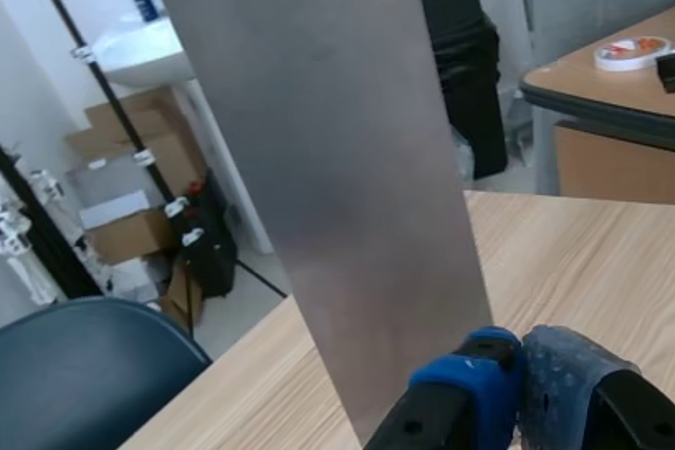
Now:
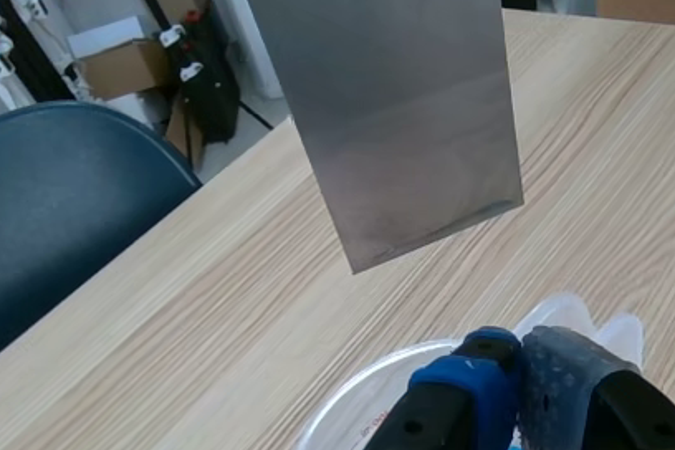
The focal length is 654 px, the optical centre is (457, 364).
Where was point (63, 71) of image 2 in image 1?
[74, 243]
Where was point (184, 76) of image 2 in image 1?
[186, 241]
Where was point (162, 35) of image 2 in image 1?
[167, 207]
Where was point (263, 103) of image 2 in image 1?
[258, 258]
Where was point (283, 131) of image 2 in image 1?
[287, 307]
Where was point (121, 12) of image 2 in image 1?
[129, 187]
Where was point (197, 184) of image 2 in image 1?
[207, 360]
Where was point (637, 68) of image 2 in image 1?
[596, 241]
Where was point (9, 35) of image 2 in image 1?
[28, 216]
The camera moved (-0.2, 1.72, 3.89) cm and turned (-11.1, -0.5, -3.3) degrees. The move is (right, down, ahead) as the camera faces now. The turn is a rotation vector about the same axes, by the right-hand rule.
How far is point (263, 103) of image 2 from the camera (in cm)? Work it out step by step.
Match in image 1: (258, 258)
Lens distortion: small
With the camera's turn undone = (258, 258) rotated by (11.1, 0.5, 3.3) degrees = (264, 111)
Shift in y = 111 - 103 = 8 px, too small to triangulate
Estimated depth: about 210.4 cm
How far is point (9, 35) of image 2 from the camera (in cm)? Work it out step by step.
Match in image 1: (28, 216)
Lens distortion: too large to triangulate
Estimated depth: about 140.4 cm
